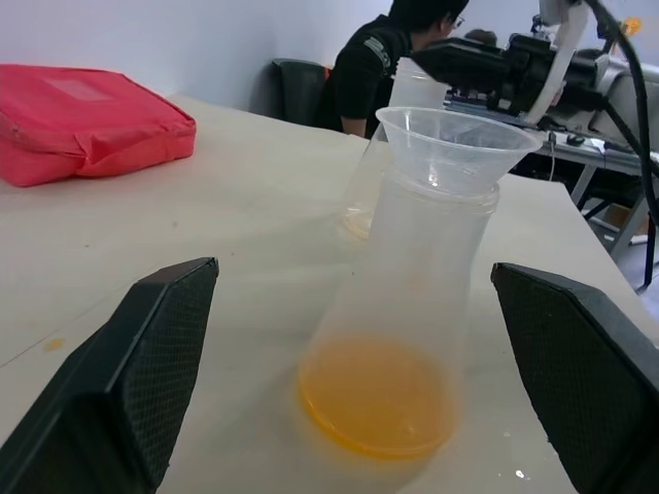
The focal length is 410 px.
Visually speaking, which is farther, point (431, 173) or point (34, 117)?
point (34, 117)

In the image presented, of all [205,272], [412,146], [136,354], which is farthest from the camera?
[412,146]

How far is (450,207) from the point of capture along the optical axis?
0.143 m

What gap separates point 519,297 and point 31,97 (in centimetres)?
50.8

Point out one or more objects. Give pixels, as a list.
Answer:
- bottle (412, 279)
- orange liquid (376, 395)
- person (381, 62)
- funnel (458, 144)

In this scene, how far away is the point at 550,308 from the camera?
0.077 m

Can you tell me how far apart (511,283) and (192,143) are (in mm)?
535

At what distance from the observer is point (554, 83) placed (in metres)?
0.280

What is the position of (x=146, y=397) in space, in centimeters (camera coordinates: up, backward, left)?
(-2.3, -6.2, 2.8)

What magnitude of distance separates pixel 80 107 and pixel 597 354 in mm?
541

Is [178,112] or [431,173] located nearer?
[431,173]

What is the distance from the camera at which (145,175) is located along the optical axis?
0.469m

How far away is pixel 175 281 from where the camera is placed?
0.077 metres

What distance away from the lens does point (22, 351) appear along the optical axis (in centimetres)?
21.6

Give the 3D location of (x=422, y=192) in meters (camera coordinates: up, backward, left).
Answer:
(0.019, -0.141, -0.033)

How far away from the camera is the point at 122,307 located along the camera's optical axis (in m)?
0.070

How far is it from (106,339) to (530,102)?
314mm

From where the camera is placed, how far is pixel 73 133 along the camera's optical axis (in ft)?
1.342
